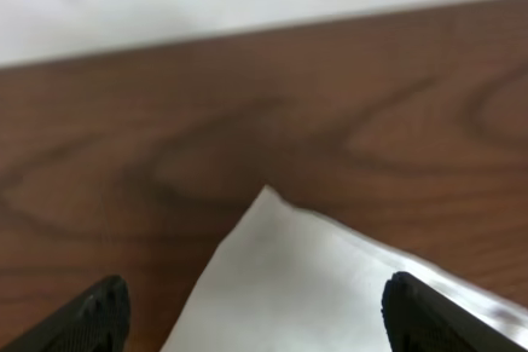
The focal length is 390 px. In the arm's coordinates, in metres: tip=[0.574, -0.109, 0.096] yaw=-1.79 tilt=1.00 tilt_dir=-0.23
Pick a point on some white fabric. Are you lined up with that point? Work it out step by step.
White fabric: pixel (283, 310)
Where the gripper would land if lowered vertically: (250, 340)
Error right in the image: about 0.015 m
Error up in the image: about 0.012 m
Image right, in the arm's axes = (cos(yaw), sin(yaw)) = (cos(-1.79), sin(-1.79)) = (-0.217, -0.976)
Image up, in the arm's axes = (-sin(yaw), cos(yaw)) = (0.976, -0.217)
Move = error right * image right + error up * image up = 0.015 * (-0.217, -0.976) + 0.012 * (0.976, -0.217) = (0.008, -0.017) m
New position = tip + move = (0.574, -0.109) + (0.008, -0.017) = (0.582, -0.126) m
Length of the move = sqrt(0.008^2 + (-0.017)^2) = 0.019 m
Lined up (within 0.02 m)? 0.019 < 0.02, so yes
